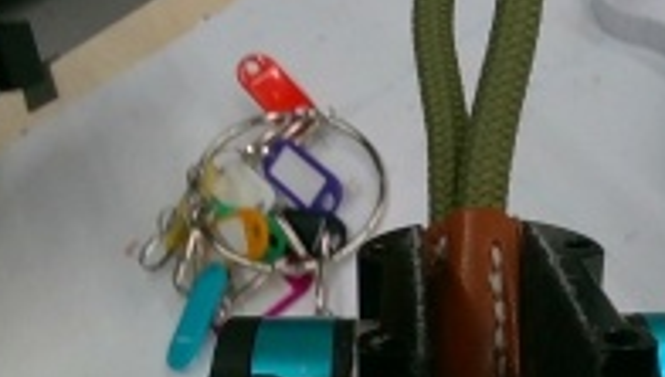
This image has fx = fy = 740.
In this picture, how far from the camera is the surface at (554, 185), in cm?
30.0

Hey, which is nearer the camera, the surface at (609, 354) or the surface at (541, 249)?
surface at (609, 354)

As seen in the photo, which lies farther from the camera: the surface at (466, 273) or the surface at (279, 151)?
surface at (279, 151)

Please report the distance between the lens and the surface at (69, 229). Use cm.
37.7

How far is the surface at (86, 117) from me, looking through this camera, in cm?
43.3

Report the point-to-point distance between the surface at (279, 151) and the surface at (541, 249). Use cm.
25.9

